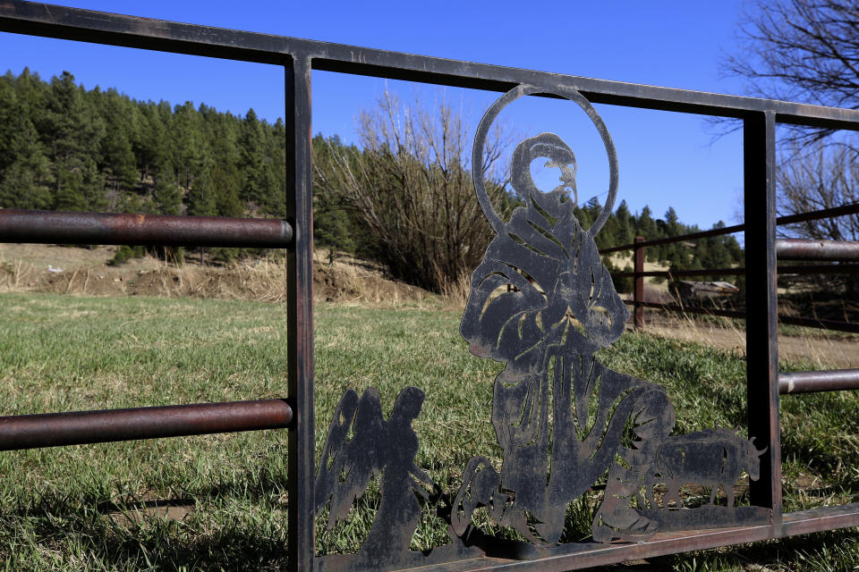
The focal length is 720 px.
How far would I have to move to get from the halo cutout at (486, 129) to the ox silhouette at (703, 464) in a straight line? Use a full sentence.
From the halo cutout at (486, 129) to the ox silhouette at (703, 464) it is 3.1 feet.
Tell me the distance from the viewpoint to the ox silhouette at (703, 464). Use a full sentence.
The distance from the camera to the ox silhouette at (703, 464) is 5.6 feet.
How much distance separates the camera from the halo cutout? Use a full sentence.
The halo cutout lies at roughly 5.2 feet from the camera.
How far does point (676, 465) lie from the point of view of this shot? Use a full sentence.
From the look of it, point (676, 465) is 5.5 feet from the camera.
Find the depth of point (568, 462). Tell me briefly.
In camera coordinates, point (568, 462) has a depth of 5.3 feet.
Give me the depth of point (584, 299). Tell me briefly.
In camera coordinates, point (584, 299) has a depth of 5.4 feet.
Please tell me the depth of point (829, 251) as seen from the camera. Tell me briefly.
The distance between the lens and point (829, 251) is 6.0 feet.
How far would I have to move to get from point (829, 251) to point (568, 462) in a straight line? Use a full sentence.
A straight line from point (829, 251) to point (568, 462) would be 2.9 feet long.
